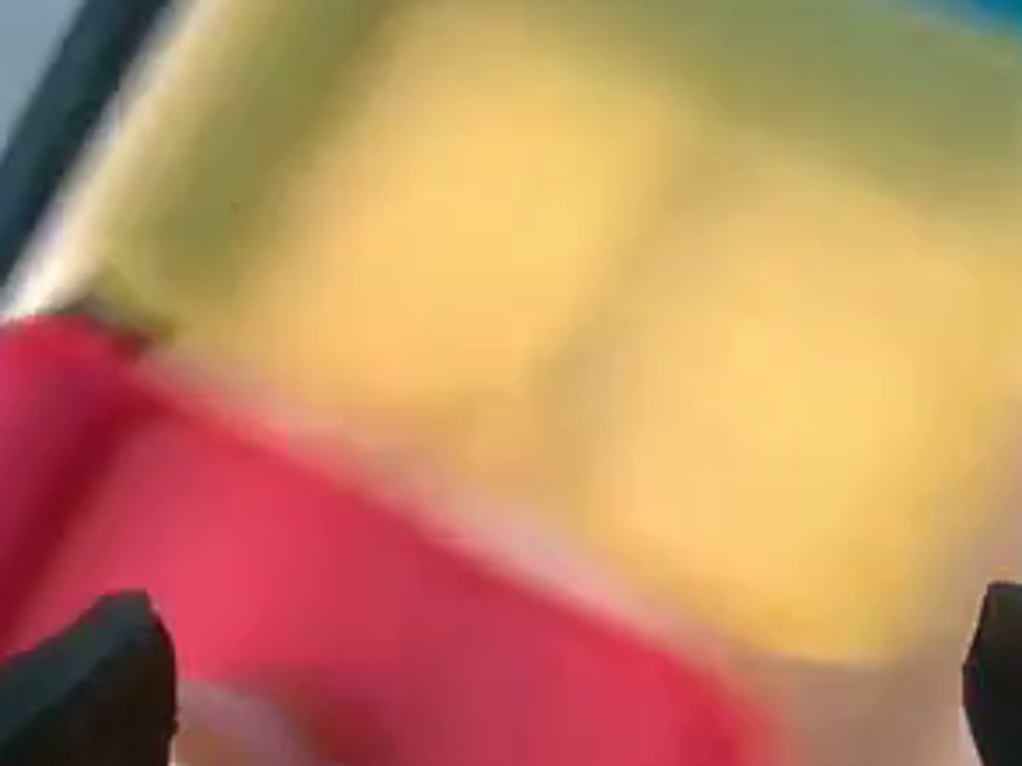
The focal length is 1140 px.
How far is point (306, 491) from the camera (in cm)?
29.9
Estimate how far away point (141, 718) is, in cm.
9.4
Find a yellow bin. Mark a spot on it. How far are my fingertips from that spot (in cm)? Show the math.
Where the fingertips would meet: pixel (570, 648), depth ≈ 11.0 cm
Yellow bin: pixel (614, 201), depth ≈ 30.2 cm
Ahead = object depth - fingertip depth = 30.2 - 11.0 = 19.2 cm
Right of the fingertips ≈ 3.0 cm
Down from the fingertips ≈ -8.5 cm
Straight-line distance = √(ahead² + right² + down²) = √(19.2² + 3.0² + (-8.5)²) = 21.2 cm
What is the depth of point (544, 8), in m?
0.300
